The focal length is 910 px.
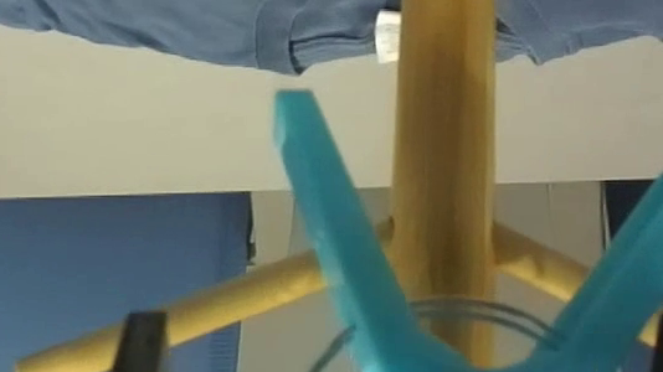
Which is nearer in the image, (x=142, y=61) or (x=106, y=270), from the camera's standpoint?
(x=142, y=61)

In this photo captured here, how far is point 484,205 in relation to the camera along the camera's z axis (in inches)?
8.25

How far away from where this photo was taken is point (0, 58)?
0.564 m

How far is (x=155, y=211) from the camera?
0.952m

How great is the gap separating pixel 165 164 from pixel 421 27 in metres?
0.484

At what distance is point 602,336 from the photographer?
158mm

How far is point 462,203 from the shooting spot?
0.206 metres

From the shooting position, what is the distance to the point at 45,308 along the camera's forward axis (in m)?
0.954

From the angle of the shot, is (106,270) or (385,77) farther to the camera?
(106,270)

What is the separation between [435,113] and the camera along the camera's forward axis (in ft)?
0.702

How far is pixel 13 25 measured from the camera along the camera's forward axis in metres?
0.520

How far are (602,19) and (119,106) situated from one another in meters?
0.311

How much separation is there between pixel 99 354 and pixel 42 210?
825 millimetres

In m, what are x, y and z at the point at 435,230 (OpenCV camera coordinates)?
(0.022, 0.010, 0.204)

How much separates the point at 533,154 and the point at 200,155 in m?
0.234

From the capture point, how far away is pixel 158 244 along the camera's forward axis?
3.105ft

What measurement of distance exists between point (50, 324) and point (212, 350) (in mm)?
178

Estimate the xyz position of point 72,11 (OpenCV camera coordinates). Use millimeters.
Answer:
(-147, -99, 508)

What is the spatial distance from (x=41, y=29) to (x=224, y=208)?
0.459 metres

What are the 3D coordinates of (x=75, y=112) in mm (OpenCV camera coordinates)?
(-179, -52, 622)
